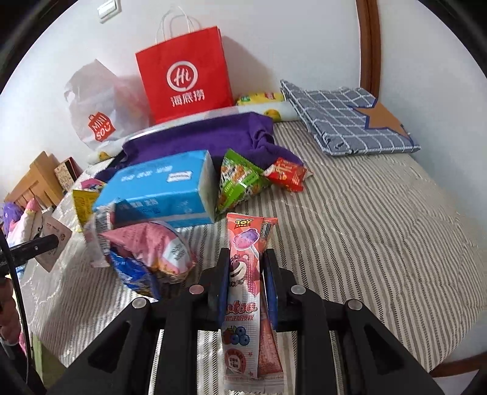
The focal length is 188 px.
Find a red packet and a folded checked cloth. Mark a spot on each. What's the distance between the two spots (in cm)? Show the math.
Red packet: pixel (287, 174), depth ≈ 22.0 cm
Folded checked cloth: pixel (343, 118), depth ≈ 33.6 cm
Offset in the image plane ≈ 22.1 cm
Depth offset = 33.6 - 22.0 = 11.6 cm
Straight-line distance = √(offset in the image plane² + depth offset²) = √(22.1² + 11.6²) = 25.0 cm
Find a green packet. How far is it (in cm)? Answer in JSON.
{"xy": [240, 179], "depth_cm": 19.2}
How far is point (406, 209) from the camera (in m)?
0.185
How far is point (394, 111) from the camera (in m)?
0.384
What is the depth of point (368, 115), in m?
0.342
